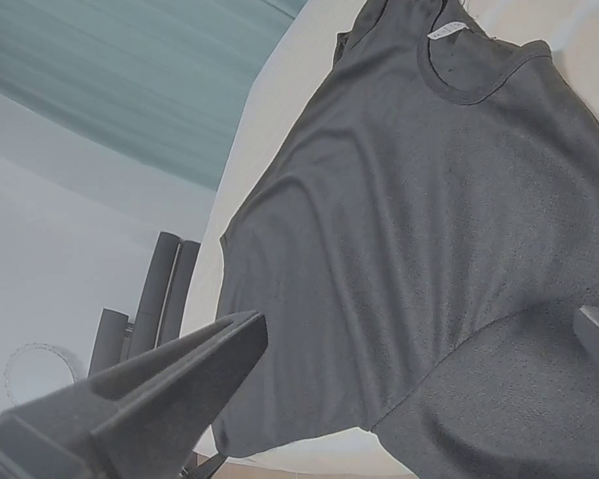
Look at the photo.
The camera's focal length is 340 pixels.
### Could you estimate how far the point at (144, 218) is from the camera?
~101.4 inches

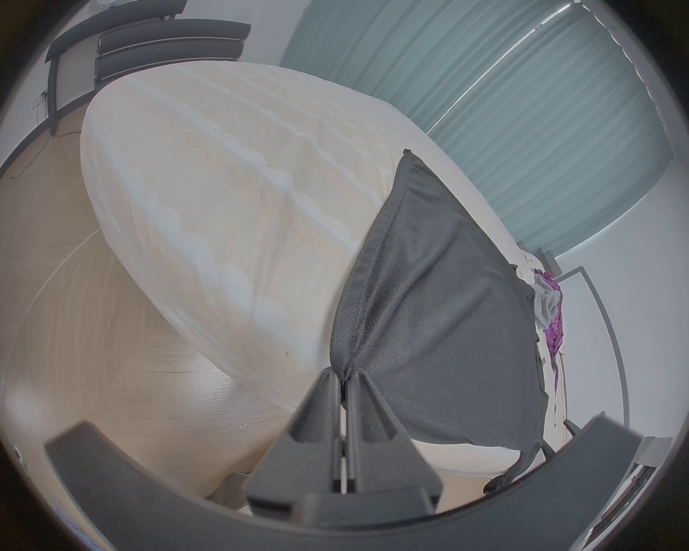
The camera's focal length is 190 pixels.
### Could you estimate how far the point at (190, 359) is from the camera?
~13.4 inches

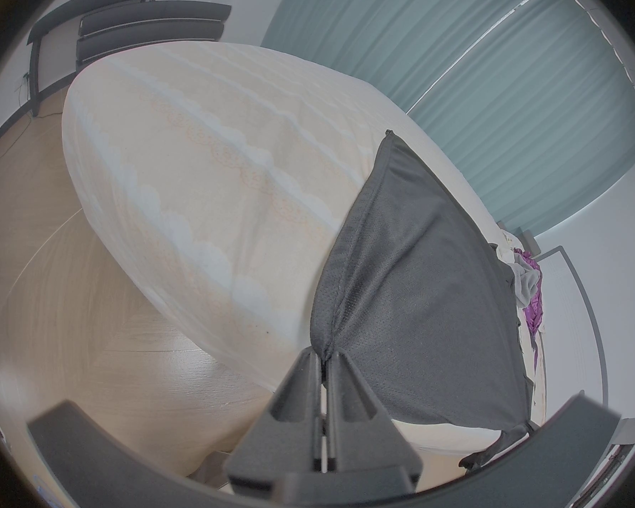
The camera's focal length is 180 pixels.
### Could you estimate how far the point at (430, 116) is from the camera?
~43.0 inches

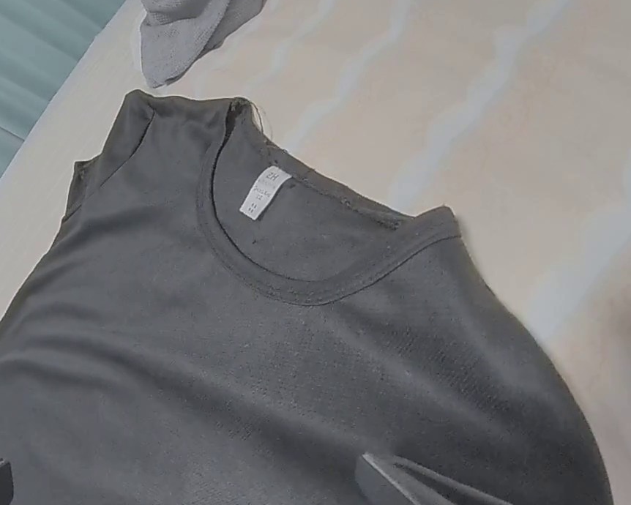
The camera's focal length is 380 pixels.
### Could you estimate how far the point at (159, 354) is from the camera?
~7.7 inches

